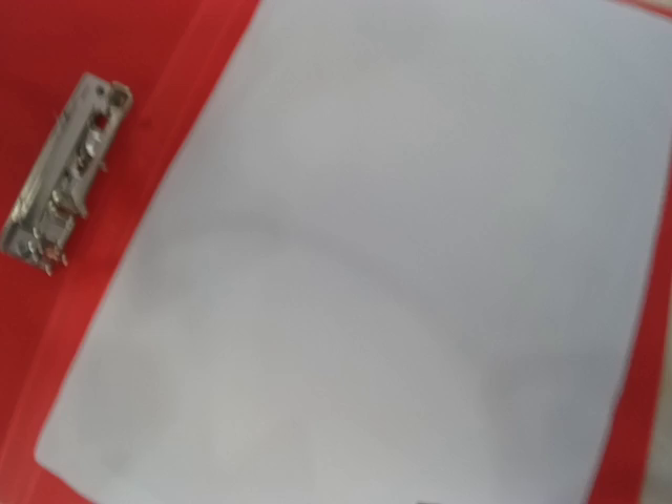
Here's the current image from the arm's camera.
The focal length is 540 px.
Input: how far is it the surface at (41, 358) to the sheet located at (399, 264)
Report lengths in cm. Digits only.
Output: 17.0
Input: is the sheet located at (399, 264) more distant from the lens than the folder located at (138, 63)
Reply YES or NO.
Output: NO
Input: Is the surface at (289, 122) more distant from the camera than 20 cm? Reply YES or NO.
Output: YES
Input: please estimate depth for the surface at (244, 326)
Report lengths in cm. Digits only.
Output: 21.5
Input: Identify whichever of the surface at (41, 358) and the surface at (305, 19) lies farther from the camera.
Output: surface at (305, 19)
